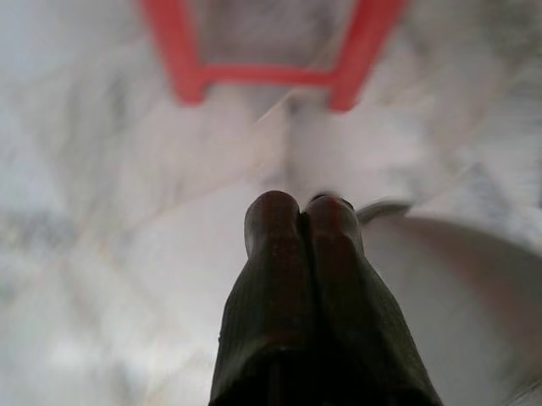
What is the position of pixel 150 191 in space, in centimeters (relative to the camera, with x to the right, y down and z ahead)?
(-22.8, -2.2, 63.4)

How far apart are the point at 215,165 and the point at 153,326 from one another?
1.054 feet

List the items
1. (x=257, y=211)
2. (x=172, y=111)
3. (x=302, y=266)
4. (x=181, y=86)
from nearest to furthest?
(x=302, y=266) → (x=257, y=211) → (x=181, y=86) → (x=172, y=111)

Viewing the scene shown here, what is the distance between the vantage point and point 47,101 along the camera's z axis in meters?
0.632

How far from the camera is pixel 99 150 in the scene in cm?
63.2

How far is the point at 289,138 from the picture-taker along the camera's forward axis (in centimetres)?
63.6

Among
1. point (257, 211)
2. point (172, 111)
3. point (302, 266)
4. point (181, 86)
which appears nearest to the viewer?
point (302, 266)

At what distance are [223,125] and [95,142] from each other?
0.787 feet

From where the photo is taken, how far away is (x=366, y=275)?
0.205 feet

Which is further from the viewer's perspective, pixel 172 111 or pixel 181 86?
pixel 172 111

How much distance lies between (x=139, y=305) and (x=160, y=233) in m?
0.140

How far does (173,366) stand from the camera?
644 millimetres

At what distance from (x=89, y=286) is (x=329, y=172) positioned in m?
0.492

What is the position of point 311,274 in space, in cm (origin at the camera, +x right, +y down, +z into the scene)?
(0.7, 1.3, 6.5)

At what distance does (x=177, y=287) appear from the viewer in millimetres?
638

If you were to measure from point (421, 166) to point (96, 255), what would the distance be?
0.628 meters

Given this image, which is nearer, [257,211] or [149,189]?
[257,211]

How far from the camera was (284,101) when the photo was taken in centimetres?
63.5

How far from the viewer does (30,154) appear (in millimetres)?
631

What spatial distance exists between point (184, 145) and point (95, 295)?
0.325 meters

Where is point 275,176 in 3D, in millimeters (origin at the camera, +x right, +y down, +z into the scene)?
(3, -50, 637)

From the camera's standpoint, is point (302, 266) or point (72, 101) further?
point (72, 101)

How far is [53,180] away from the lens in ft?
2.073
